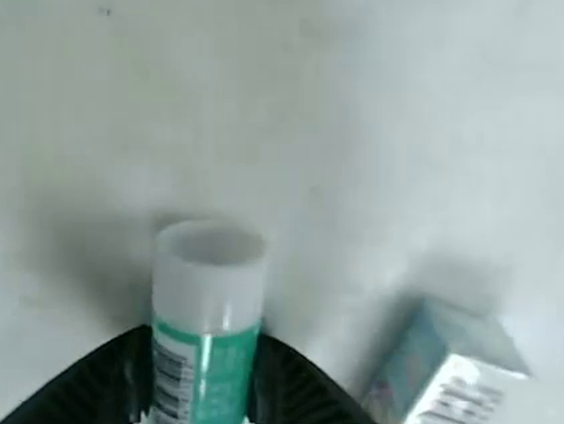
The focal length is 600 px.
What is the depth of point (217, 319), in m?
0.100
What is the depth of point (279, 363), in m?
0.110
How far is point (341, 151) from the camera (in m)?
0.102
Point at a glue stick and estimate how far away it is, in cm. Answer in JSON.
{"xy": [201, 317], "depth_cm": 10.0}
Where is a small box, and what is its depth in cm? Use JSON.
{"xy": [447, 385], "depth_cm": 10.2}
